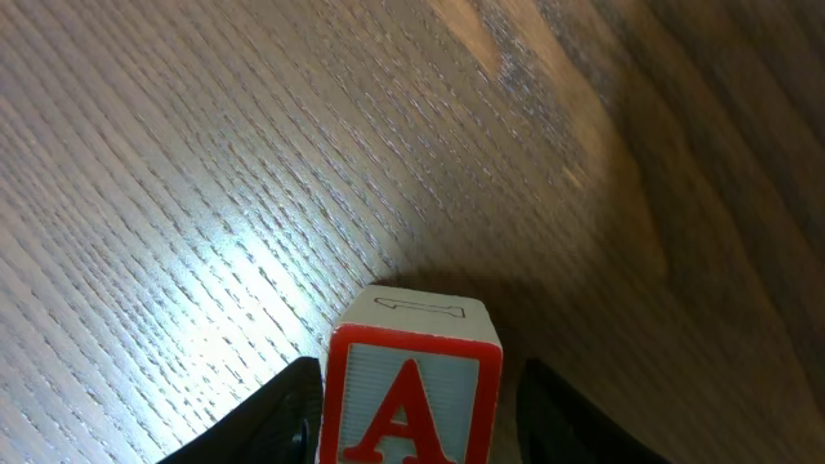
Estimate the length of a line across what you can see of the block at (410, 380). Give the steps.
Real span ≈ 2.9 cm
Endpoints: (328, 372), (497, 389)
Span in pixels = sqrt((497 - 328)^2 + (389 - 372)^2) = 170 px
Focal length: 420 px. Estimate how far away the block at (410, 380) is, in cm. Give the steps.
Depth = focal length * real span / span in pixels = 420 * 2.9 / 170 = 7.2 cm
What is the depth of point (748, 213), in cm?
9.4
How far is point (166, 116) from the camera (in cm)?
9.8
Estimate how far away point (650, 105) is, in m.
0.09
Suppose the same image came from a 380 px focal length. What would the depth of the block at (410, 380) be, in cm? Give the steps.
Depth = focal length * real span / span in pixels = 380 * 2.9 / 170 = 6.5 cm
